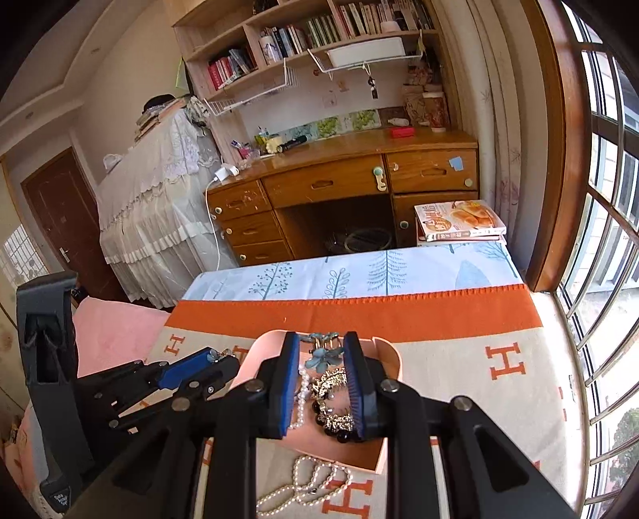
* **more distant: the spot at pixel <404, 431> or the tray at <389, 353>:** The tray at <389, 353>.
* **the blanket at <303, 484> depth from viewpoint:** 7 inches.
* **spatial distance the tray at <389, 353> to the blanket at <303, 484>:** 7 inches.
* **more distant: the comb at <333, 379> or the spot at pixel <343, 481>:** The comb at <333, 379>.
* **camera depth of the spot at pixel <356, 354>:** 4 inches.
